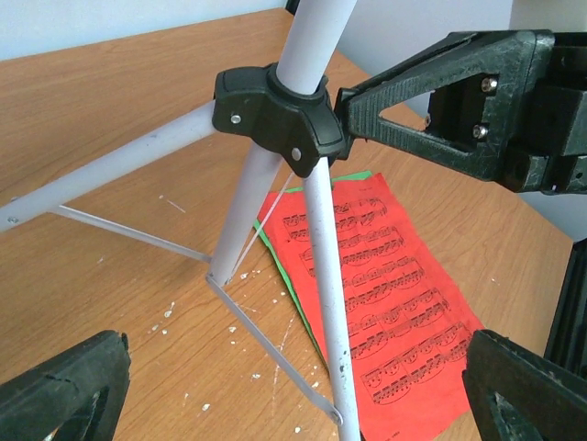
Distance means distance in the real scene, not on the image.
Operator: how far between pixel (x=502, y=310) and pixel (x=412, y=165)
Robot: about 245 mm
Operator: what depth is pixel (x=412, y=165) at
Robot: about 569 mm
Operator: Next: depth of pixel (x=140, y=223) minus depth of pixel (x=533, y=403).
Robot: about 292 mm
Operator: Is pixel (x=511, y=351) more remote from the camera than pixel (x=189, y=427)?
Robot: no
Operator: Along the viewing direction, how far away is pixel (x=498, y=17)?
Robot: about 562 mm
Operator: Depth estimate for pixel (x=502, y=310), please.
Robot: about 457 mm
